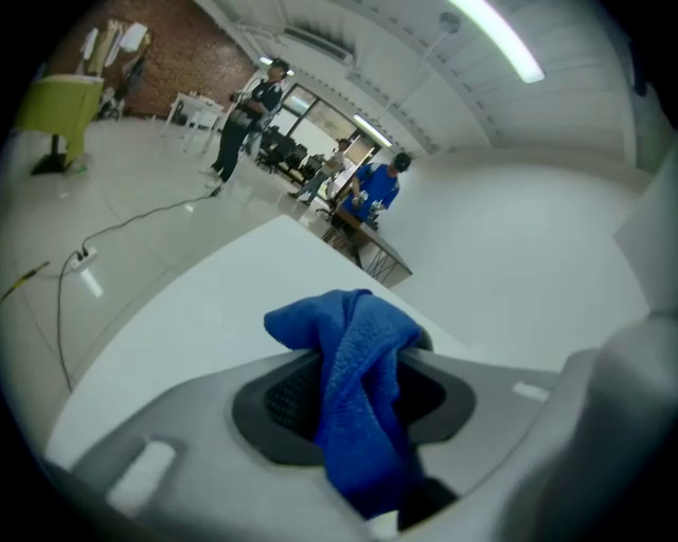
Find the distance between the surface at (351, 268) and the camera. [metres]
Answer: 0.474 metres
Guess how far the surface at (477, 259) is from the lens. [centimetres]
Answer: 104.3 centimetres
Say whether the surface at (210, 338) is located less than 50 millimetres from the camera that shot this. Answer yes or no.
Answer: no
